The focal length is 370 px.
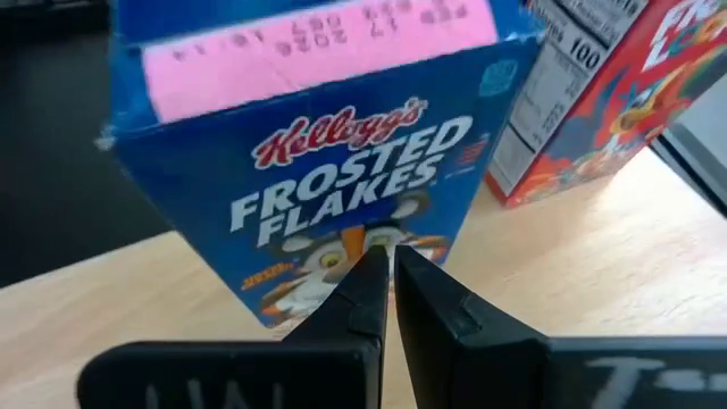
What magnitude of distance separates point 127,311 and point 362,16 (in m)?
0.162

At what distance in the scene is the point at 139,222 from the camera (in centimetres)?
23.5

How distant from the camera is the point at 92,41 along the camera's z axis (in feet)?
1.112

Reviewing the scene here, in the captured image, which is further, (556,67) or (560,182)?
(560,182)

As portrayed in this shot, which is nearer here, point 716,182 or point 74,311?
point 74,311

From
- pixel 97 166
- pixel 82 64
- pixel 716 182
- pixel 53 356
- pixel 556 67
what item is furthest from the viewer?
pixel 82 64

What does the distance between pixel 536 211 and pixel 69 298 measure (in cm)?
22.1

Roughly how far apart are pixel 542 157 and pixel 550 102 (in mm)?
23

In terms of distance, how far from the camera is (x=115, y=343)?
0.153 meters

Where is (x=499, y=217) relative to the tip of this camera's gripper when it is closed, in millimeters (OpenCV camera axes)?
(57, -12, 72)

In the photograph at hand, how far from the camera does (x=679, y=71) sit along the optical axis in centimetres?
12.2

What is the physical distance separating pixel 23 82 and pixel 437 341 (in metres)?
0.408

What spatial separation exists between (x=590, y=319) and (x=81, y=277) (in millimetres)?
227

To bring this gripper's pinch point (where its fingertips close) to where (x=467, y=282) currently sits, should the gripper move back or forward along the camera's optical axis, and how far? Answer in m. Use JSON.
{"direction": "forward", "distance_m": 0.055}

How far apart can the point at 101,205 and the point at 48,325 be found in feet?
0.350

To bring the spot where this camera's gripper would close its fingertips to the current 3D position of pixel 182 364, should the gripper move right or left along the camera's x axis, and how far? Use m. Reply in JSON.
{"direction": "left", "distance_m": 0.027}

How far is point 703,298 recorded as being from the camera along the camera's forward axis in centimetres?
15.8

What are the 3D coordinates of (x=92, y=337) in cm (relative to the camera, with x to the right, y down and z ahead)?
(-11.4, 5.6, 15.4)

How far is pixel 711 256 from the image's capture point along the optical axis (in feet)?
0.551

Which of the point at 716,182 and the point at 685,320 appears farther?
the point at 716,182

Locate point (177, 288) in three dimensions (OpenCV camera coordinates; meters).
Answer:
(-0.083, 0.037, 0.165)

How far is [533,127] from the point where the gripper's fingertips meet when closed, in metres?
0.082

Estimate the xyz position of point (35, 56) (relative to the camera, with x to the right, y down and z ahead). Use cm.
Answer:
(-29.4, -13.4, 32.9)

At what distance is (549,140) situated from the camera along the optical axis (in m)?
0.139

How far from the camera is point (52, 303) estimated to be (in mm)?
162

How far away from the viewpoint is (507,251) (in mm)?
172

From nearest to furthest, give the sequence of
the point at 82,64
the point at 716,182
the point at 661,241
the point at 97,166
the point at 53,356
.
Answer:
the point at 53,356
the point at 661,241
the point at 716,182
the point at 97,166
the point at 82,64
